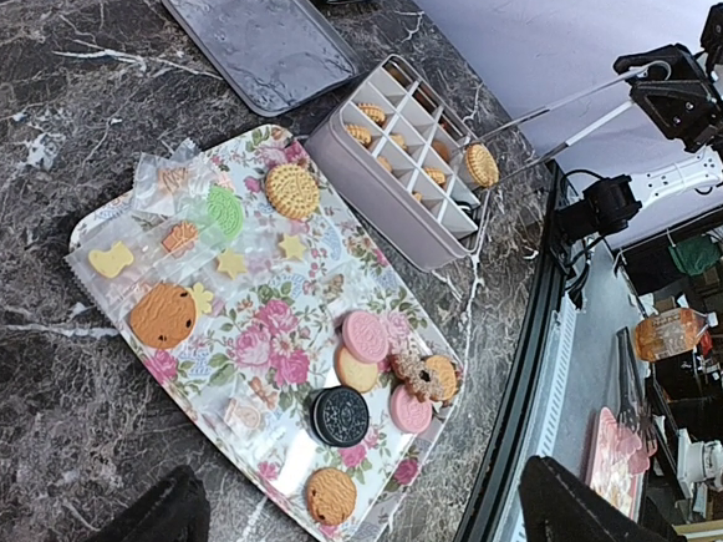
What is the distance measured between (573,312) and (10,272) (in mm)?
709

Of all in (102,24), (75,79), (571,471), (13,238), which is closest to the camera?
(13,238)

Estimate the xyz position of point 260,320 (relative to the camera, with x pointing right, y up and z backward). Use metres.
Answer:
(-0.070, -0.035, -0.291)

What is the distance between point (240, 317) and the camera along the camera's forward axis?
28.3cm

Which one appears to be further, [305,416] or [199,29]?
[199,29]

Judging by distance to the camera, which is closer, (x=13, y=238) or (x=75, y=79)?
(x=13, y=238)

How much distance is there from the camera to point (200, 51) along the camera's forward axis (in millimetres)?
337

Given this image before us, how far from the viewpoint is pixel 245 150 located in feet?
1.085

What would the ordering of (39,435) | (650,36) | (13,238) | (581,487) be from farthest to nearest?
(650,36) > (13,238) > (39,435) > (581,487)

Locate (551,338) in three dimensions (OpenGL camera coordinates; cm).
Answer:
(26.8, -9.5, -55.7)

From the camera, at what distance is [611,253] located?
35.53 inches

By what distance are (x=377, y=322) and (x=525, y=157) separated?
0.538 metres

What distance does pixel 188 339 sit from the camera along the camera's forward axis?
0.833 feet

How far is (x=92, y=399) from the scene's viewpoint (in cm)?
20.6

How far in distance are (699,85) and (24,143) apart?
545 millimetres

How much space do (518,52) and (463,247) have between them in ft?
1.841

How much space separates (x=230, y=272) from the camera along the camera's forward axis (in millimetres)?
284

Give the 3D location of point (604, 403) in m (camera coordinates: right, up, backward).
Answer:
(0.411, -0.225, -0.623)

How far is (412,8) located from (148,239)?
0.663 meters

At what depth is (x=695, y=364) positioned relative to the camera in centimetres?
277.6

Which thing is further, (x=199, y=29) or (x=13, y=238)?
(x=199, y=29)

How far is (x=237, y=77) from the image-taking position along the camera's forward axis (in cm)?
35.0

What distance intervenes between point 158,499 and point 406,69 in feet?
1.580
